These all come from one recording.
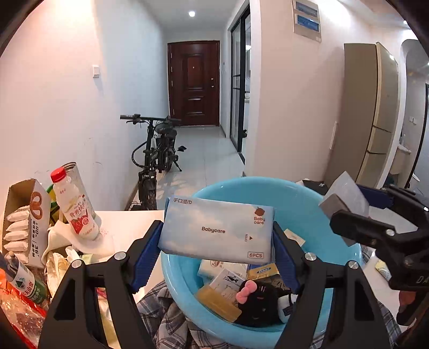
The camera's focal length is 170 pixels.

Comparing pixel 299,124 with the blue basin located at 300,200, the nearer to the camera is the blue basin located at 300,200.
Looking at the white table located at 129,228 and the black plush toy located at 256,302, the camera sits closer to the black plush toy.
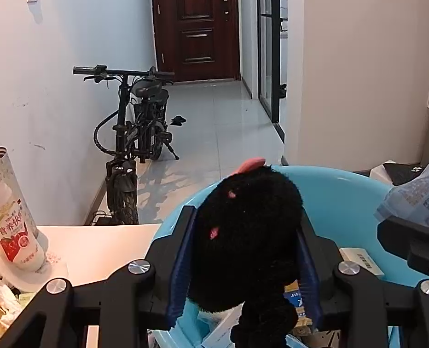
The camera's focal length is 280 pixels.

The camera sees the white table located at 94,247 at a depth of 0.42 m.
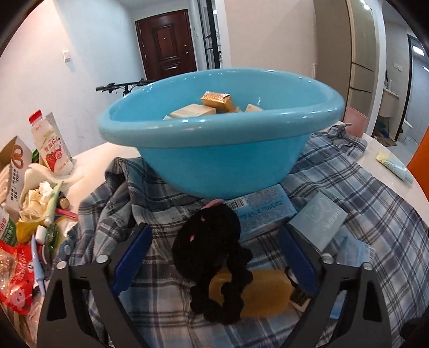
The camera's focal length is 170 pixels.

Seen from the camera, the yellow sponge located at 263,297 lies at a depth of 0.09 m.
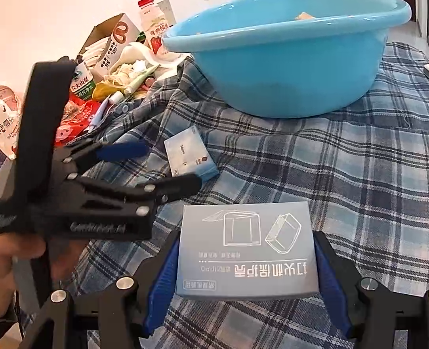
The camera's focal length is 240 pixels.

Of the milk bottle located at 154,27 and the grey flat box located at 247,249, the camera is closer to the grey flat box.
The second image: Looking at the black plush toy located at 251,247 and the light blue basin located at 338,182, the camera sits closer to the black plush toy.
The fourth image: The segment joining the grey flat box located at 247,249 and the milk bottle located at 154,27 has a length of 0.59 m.
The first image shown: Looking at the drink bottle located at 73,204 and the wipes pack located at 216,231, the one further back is the drink bottle.
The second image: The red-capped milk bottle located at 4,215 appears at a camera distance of 0.31 m.
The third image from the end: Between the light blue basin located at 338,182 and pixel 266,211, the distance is 0.27 m.
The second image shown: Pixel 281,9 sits 2.01 m from the camera.
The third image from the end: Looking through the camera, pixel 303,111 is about 1.44 m away.
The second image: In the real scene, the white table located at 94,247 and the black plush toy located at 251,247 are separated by 0.40 m, point to point.
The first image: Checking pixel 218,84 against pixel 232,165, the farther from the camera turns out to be pixel 218,84.
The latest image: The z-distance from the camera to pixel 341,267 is 0.08 m.
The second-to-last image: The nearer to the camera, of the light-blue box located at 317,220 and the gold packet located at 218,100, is the light-blue box.
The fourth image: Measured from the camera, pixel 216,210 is 0.12 m away.
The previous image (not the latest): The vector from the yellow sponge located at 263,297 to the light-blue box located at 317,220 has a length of 0.09 m.
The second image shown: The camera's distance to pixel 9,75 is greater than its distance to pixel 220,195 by 0.71 m.
